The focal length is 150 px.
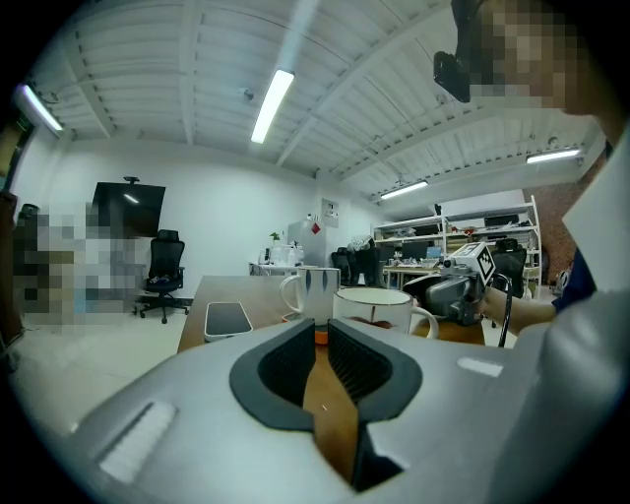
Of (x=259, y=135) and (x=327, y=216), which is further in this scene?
(x=327, y=216)

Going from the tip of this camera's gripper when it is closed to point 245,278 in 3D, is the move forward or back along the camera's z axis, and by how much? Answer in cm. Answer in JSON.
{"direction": "forward", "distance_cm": 66.1}

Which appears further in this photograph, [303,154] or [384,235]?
[384,235]

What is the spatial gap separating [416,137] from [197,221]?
12.909 ft

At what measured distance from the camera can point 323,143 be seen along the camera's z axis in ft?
8.09

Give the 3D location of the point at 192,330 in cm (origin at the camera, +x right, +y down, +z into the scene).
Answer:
(-20.2, 13.2, 17.9)

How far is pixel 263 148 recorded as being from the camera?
100.64 inches

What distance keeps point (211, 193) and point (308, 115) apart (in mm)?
2004

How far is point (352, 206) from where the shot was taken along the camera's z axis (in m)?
3.95

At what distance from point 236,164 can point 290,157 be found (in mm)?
1147

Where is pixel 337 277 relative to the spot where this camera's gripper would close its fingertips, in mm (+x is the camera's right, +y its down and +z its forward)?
(25, -6, 133)

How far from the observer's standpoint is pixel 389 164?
2.78 metres

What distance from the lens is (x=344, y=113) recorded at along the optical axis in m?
1.75

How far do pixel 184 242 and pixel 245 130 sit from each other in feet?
7.03

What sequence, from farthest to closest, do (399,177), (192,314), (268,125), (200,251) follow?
(399,177) → (200,251) → (268,125) → (192,314)

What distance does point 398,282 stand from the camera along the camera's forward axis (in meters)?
2.78

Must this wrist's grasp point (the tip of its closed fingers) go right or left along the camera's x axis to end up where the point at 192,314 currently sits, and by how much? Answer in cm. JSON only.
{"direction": "left", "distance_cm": 26.2}

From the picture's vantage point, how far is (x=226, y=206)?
231.4cm

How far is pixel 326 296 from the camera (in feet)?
0.75

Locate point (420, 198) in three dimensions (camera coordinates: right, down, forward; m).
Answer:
(2.927, -1.429, 3.596)

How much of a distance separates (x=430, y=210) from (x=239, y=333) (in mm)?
4984

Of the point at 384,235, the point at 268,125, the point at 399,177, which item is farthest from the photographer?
the point at 384,235

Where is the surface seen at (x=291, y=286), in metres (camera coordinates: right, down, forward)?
(-0.112, 0.168, 0.633)

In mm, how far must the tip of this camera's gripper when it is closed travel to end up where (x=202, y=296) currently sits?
426

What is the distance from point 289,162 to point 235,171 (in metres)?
1.25

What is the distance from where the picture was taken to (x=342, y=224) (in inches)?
144.78

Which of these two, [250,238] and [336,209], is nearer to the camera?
[250,238]
